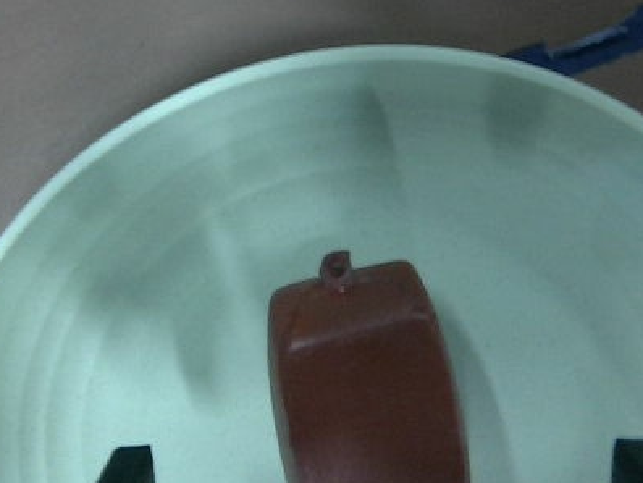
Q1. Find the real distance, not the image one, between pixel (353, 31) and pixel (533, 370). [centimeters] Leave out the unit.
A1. 9.3

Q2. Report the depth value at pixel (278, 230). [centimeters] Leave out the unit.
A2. 17.7

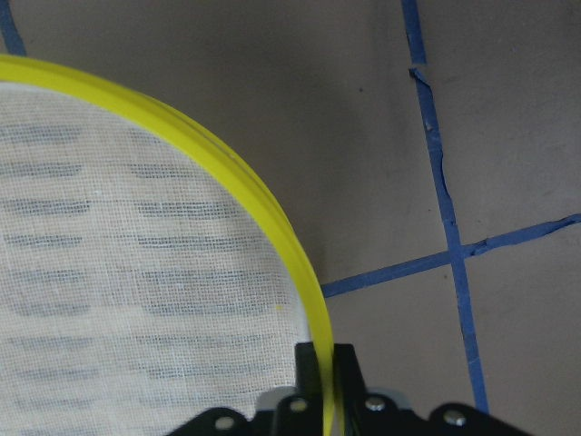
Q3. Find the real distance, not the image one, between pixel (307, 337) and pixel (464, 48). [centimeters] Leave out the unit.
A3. 22.6

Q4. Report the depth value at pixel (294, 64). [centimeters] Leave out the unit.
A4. 26.9

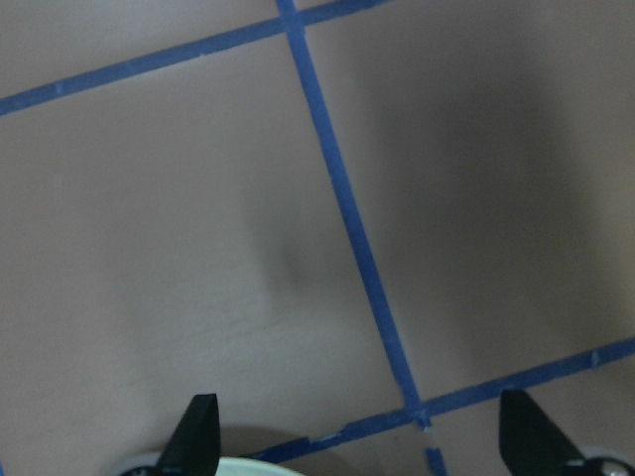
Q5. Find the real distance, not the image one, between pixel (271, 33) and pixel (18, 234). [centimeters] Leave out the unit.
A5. 18.6

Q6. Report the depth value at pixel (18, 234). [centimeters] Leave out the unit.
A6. 26.4

